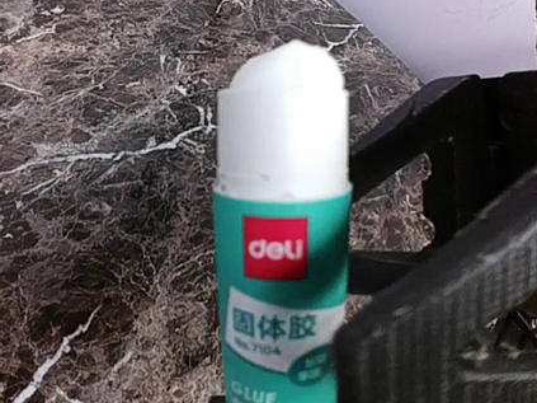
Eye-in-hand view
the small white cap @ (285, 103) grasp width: 0.020 metres
